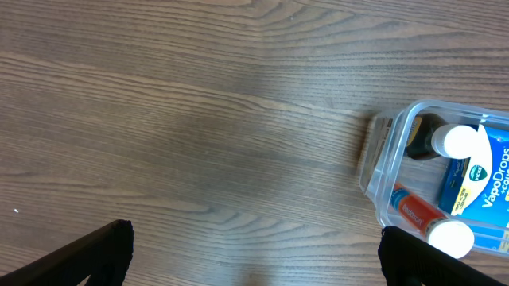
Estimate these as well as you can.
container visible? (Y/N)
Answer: Y
